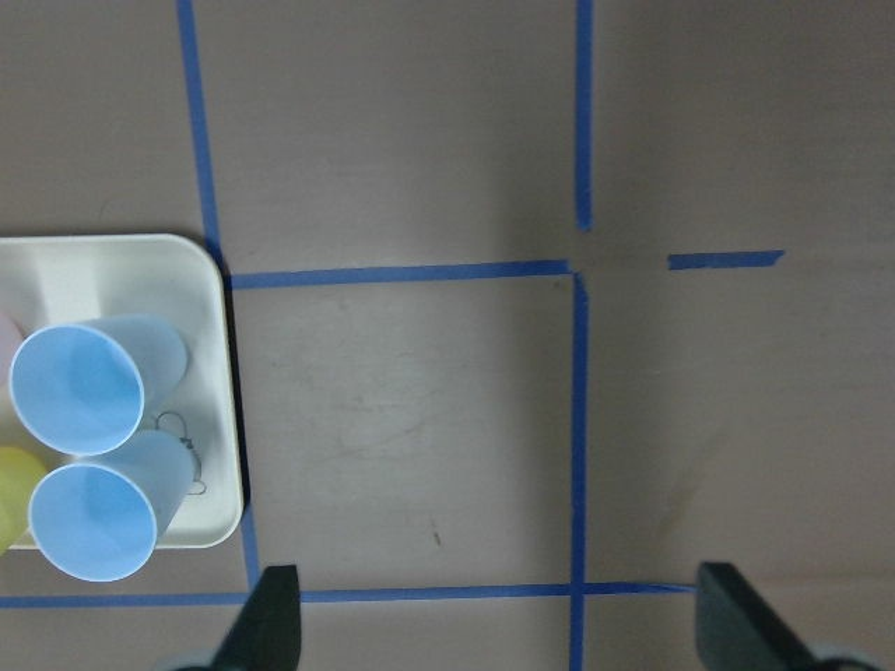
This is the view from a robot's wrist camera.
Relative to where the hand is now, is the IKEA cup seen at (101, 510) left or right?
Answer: To reach the IKEA cup seen at (101, 510), the hand has to go left.
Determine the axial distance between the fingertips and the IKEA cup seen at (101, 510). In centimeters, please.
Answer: The fingertips would draw level with the IKEA cup seen at (101, 510) after a forward move of 25.7 cm.
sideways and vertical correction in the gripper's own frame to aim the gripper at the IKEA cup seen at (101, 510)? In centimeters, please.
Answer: To line the gripper up with the IKEA cup seen at (101, 510) in its own frame, it should move 24.2 cm to the left and 8.3 cm down.
